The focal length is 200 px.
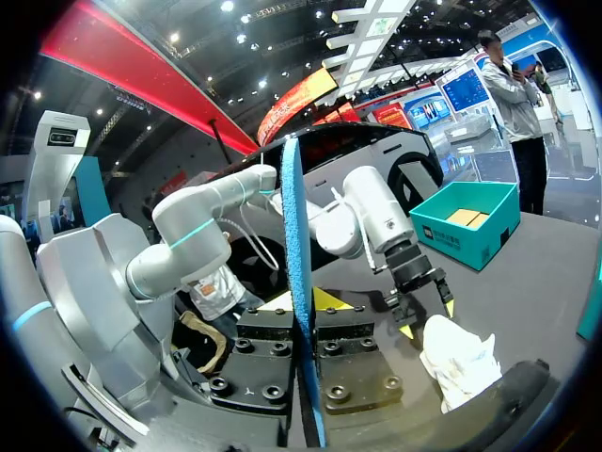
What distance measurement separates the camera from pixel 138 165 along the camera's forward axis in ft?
16.479

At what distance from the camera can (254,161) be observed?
2.634m

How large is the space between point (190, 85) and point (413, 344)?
19.567 ft

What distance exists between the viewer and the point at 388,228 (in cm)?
35.7

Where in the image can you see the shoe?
(458, 362)

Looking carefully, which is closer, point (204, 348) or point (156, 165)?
point (204, 348)

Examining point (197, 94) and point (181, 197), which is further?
point (197, 94)

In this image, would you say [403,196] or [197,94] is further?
[197,94]

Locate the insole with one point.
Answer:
(293, 208)

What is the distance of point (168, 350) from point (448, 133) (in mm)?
7014

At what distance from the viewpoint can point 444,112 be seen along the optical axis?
4.928m

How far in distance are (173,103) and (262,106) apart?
10.065 feet

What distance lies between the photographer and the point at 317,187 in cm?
263.8

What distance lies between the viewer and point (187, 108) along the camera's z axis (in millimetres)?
4320

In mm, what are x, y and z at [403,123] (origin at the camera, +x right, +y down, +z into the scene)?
(3344, -3186, 5732)

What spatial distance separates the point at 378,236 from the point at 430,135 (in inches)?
256.68

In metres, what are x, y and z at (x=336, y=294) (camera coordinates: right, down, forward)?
(0.122, 0.306, 0.743)

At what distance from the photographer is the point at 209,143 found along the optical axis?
5.567 m

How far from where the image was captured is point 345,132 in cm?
254.6
